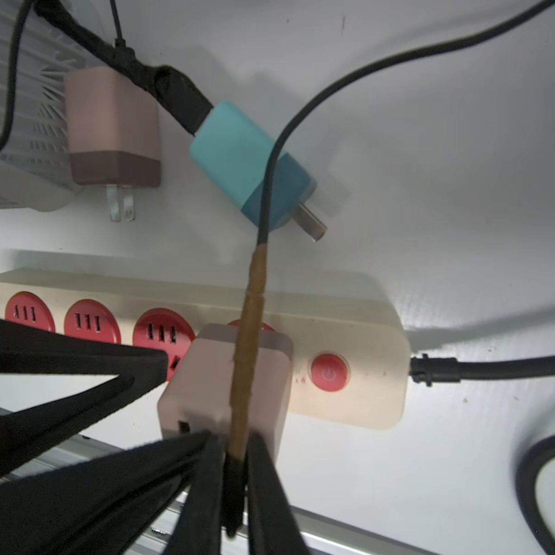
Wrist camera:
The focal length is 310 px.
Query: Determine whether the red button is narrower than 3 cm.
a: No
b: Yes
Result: b
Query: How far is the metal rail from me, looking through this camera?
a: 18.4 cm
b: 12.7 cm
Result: a
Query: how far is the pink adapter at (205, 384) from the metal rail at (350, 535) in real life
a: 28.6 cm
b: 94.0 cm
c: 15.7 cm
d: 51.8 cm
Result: c
